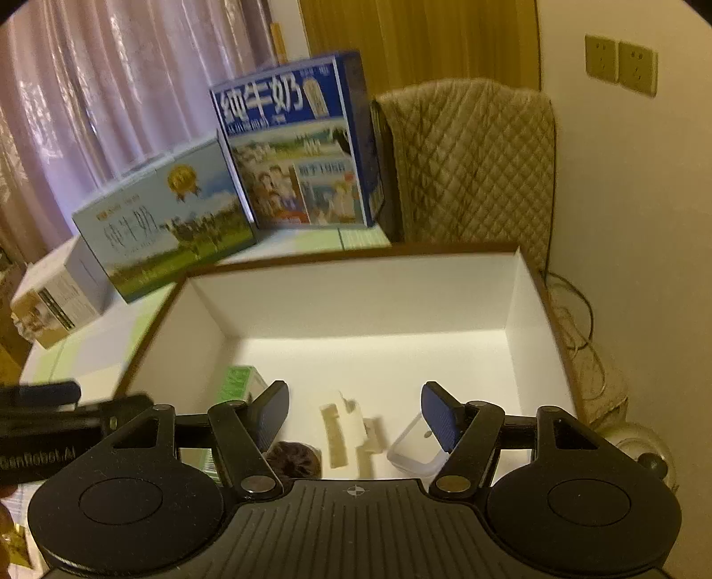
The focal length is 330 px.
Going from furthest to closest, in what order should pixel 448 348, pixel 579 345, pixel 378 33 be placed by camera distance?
1. pixel 579 345
2. pixel 378 33
3. pixel 448 348

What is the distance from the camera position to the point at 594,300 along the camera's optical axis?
2.134 ft

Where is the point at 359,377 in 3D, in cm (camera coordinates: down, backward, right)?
(7.1, -34.1, 0.4)

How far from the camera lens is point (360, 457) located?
0.838ft

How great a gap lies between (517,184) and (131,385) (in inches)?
30.07

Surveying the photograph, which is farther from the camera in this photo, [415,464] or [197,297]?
[197,297]

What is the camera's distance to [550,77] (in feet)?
1.68

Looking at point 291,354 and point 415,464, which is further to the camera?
point 291,354

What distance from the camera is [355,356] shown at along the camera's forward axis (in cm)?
36.1

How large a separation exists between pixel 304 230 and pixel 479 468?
1.778ft

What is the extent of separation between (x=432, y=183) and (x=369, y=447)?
49.9 cm

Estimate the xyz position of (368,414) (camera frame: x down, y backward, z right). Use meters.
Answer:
(0.102, -0.310, 0.013)

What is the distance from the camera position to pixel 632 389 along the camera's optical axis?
1.817ft

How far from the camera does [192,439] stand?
8.2 cm

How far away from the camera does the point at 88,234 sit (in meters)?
0.40

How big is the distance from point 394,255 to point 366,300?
62mm

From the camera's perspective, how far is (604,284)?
1.984 feet

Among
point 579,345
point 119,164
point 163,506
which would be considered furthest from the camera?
point 119,164

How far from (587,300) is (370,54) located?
28.57 inches

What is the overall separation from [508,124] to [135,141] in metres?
1.40

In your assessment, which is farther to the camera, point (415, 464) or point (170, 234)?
point (170, 234)

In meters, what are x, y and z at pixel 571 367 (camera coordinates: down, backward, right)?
(0.037, -0.178, 0.137)

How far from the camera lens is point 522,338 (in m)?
0.28
